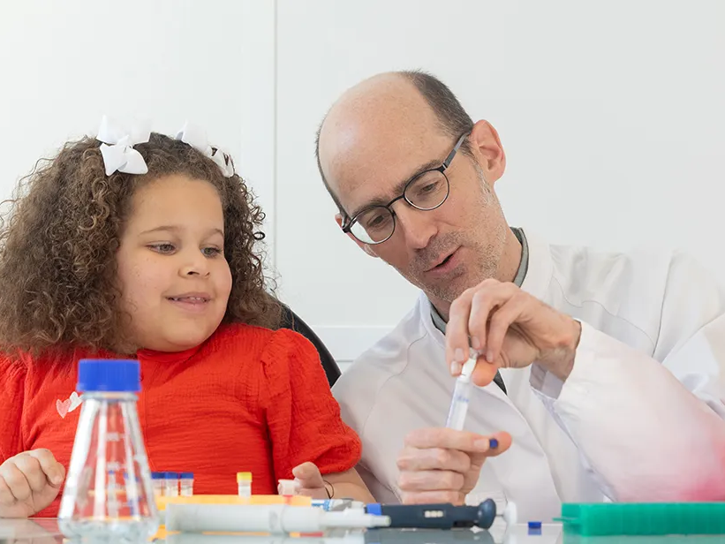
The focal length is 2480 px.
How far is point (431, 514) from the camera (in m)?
2.19
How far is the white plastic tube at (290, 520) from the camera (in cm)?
215.8
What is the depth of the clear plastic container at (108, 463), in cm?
207.7
